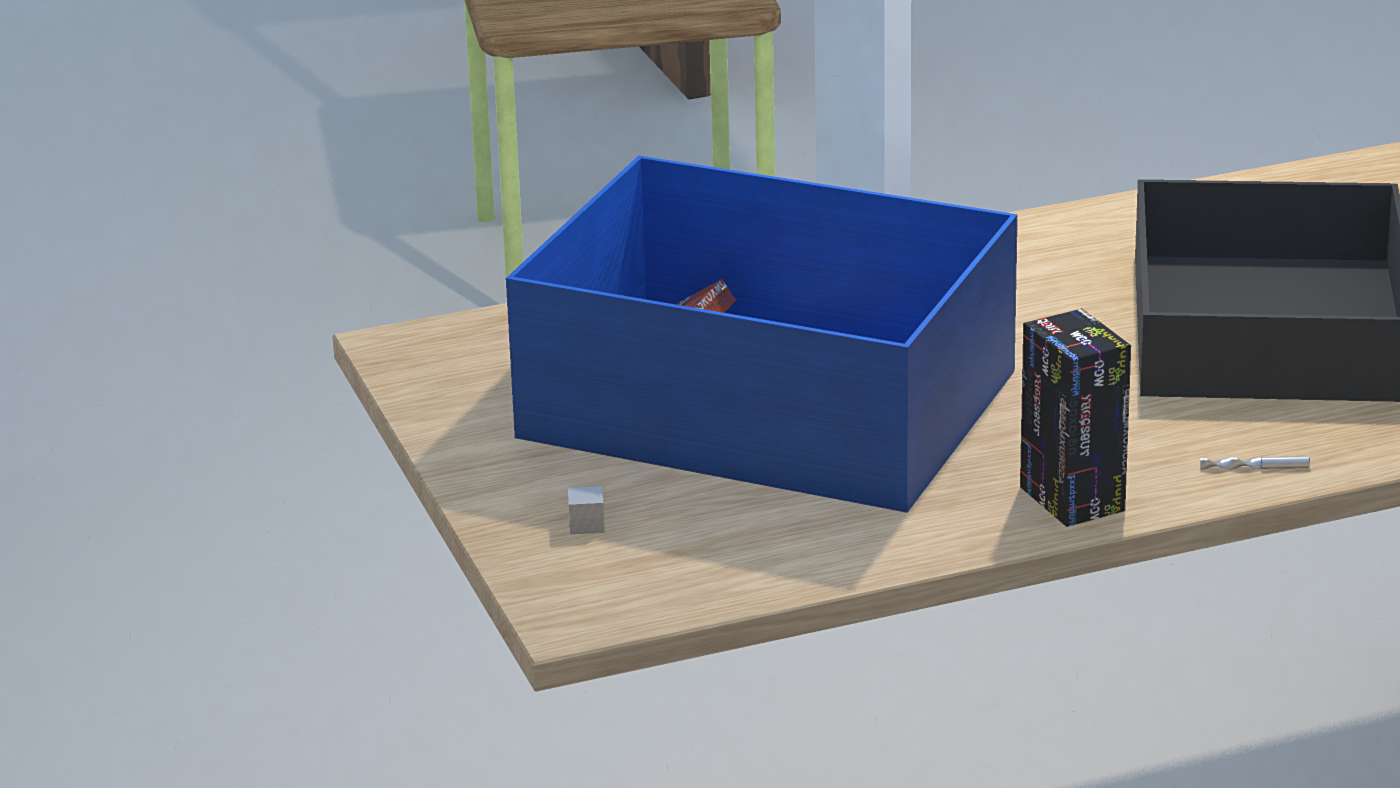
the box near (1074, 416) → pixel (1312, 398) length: 0.4 m
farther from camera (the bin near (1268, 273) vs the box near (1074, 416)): the bin
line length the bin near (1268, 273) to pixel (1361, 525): 1.1 m
